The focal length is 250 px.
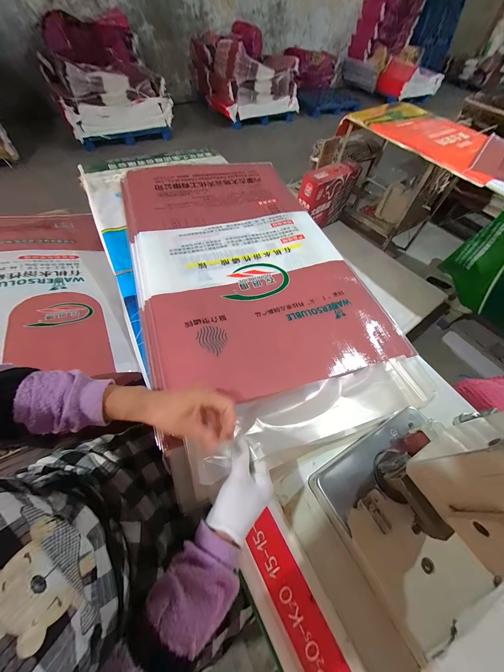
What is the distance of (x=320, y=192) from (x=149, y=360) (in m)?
1.268

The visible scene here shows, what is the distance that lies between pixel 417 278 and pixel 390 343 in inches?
38.77

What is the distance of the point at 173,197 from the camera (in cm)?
78.3

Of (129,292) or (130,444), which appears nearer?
(130,444)

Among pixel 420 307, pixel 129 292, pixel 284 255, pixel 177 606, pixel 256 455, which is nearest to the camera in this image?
pixel 177 606

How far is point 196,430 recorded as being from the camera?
33.1 cm

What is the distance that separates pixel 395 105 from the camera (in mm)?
1347

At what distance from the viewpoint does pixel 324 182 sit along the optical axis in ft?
4.055

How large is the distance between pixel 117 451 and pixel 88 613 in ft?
0.927

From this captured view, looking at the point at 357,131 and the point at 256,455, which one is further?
the point at 357,131

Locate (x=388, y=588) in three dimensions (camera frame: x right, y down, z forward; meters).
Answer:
(0.182, 0.338, 0.328)

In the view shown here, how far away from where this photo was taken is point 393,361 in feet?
1.737

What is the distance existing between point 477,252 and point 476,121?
4.282 ft

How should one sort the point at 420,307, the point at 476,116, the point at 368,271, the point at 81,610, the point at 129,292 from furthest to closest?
the point at 476,116 → the point at 368,271 → the point at 420,307 → the point at 129,292 → the point at 81,610

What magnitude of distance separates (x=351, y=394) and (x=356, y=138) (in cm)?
160.8

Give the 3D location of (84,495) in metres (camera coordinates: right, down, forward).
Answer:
(-0.243, 0.232, 0.356)

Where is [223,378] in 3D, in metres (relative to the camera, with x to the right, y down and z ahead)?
(-0.054, 0.078, 0.457)

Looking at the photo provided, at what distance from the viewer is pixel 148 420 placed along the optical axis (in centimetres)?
32.4

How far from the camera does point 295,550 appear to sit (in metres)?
0.376

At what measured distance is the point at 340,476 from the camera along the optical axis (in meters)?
0.386

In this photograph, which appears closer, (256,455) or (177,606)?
(177,606)

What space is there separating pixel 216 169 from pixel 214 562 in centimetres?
102.5

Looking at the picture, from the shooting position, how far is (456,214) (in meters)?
1.775
